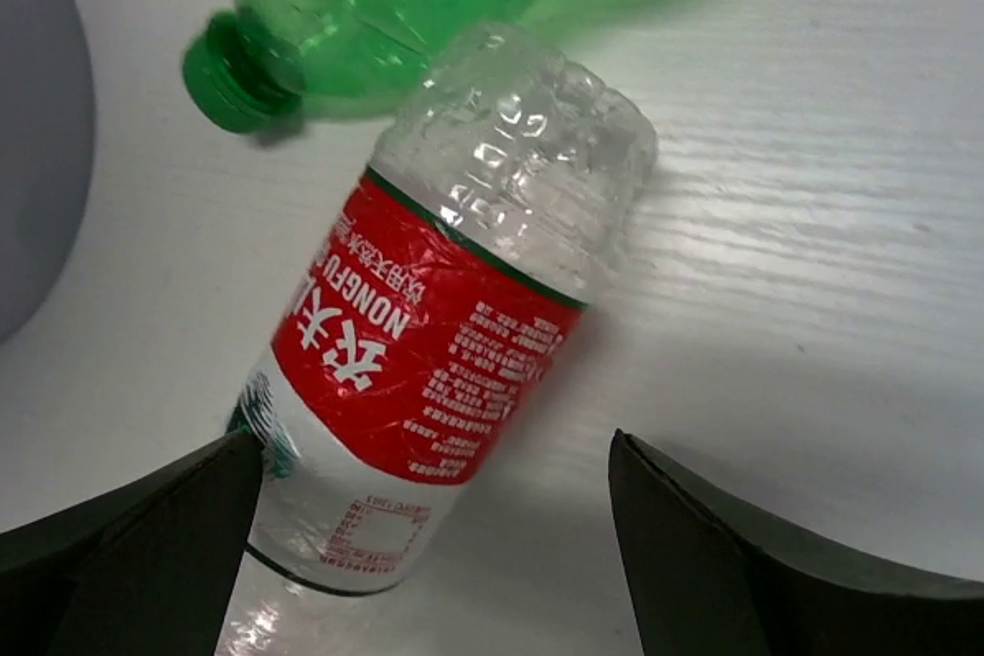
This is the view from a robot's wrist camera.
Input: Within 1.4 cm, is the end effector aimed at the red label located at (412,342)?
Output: nope
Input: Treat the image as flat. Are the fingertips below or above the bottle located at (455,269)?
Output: The fingertips appear below the bottle located at (455,269) in the image.
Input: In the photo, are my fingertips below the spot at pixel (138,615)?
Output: Nope.
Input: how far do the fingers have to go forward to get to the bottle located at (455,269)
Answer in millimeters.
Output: 14 mm in the pointing direction.
